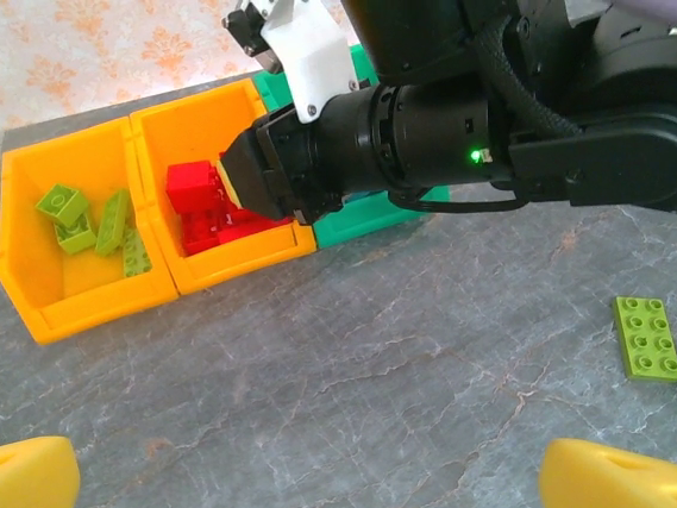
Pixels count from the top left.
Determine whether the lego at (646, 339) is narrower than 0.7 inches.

no

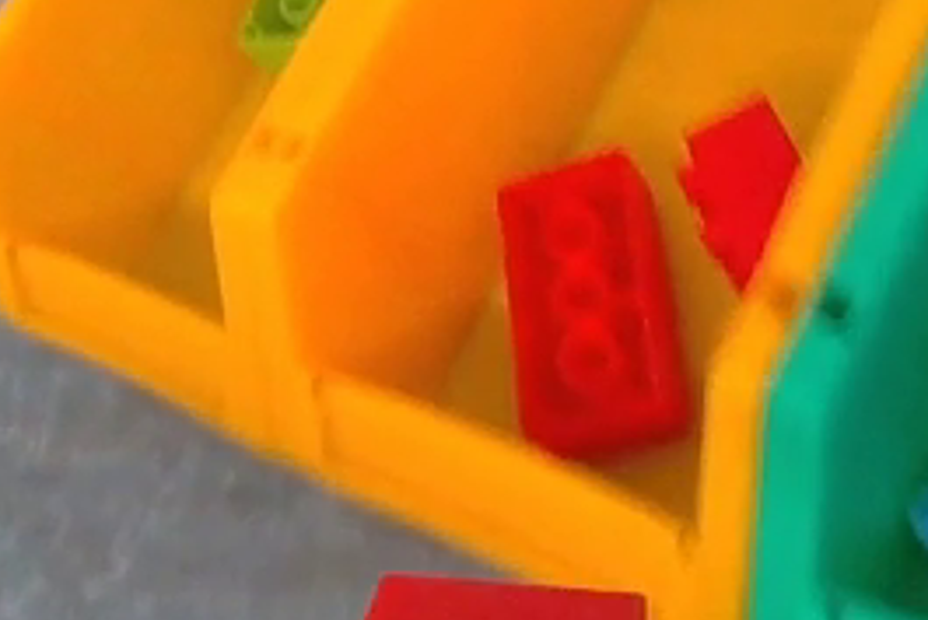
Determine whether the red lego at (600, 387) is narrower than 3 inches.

yes

